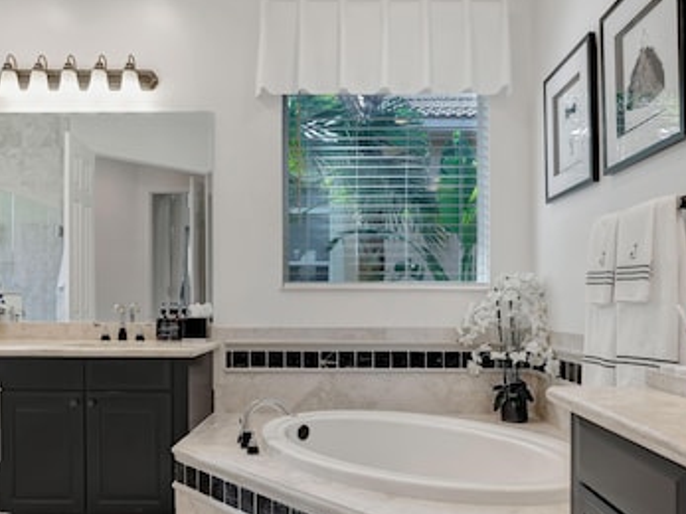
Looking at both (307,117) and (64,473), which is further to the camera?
(307,117)

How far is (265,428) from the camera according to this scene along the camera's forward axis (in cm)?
267

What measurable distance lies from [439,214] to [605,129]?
1123 mm

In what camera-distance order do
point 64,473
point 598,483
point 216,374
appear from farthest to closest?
point 216,374, point 64,473, point 598,483

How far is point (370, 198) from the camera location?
3.40m

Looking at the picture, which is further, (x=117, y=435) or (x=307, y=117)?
(x=307, y=117)

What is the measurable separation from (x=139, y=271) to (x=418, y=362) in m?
1.55

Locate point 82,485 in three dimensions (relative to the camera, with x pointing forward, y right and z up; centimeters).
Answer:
(267, -117, -103)

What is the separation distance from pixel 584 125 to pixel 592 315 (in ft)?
2.65

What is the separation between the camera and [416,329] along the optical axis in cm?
326

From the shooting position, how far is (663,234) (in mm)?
1908

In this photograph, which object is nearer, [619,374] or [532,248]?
[619,374]

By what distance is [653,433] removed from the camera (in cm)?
103

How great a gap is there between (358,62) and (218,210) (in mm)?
1062

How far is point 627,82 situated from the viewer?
223 cm

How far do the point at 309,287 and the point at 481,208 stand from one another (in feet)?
3.34

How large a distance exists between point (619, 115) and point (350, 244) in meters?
1.49

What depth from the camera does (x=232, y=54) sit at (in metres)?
3.37

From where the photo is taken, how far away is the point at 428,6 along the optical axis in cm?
333

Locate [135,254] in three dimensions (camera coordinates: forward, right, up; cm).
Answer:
(327, -110, 1)

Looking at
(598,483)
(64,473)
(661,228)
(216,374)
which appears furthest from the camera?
(216,374)

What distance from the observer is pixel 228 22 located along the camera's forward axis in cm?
338

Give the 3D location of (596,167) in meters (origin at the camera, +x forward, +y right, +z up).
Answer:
(2.50, 1.00, 0.35)
